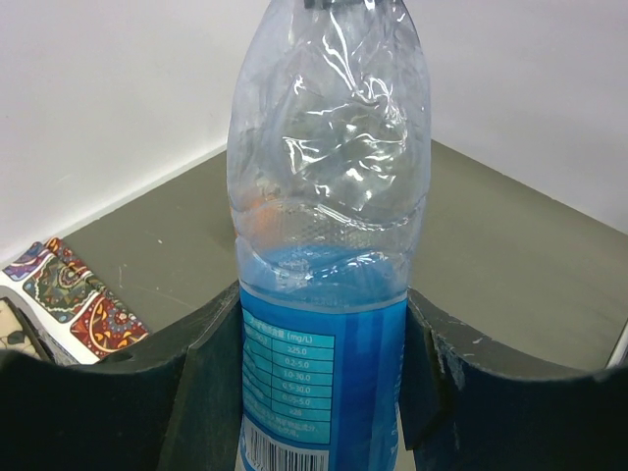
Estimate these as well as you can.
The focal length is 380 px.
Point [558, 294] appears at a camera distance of 55.3cm.
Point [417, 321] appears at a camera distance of 10.0cm.
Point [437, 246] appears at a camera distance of 60.8cm.
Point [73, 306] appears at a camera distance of 52.1cm.
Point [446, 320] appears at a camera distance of 9.8cm.
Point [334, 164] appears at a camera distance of 9.4cm.
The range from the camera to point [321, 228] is 9.4cm.
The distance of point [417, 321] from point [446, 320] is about 0.7cm.
